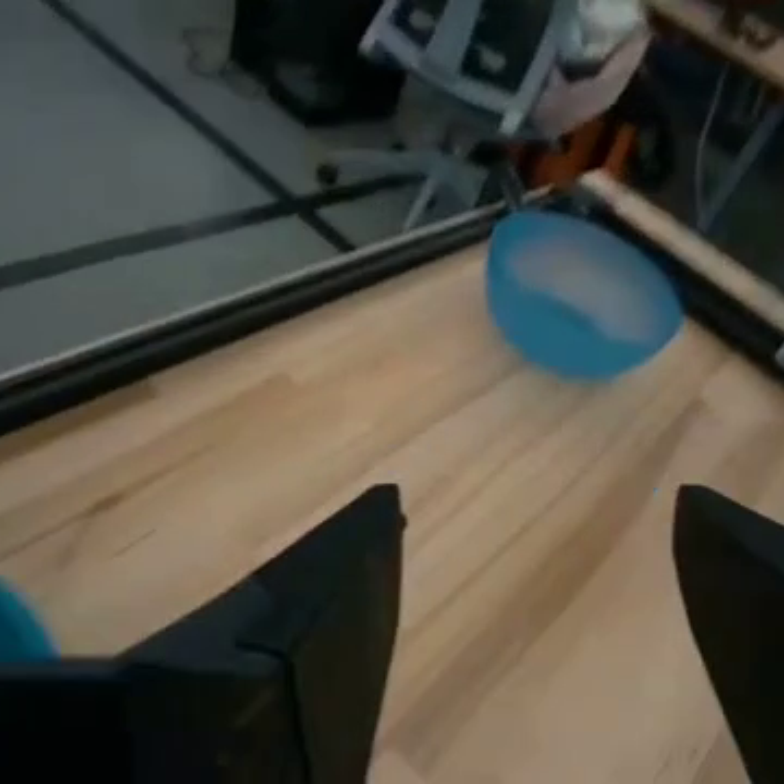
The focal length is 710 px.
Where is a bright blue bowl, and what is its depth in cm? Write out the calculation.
Location: (582, 297)
Edges: (489, 257), (666, 345)
Apparent span = √((666 - 489)² + (345 - 257)²) = 198 px
Actual span ≈ 16.1 cm
Distance from the camera = focal length · actual span / apparent span = 710 · 16.1 / 198 = 57.7 cm
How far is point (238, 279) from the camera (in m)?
1.747
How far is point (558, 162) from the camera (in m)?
2.276
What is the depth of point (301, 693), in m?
0.062
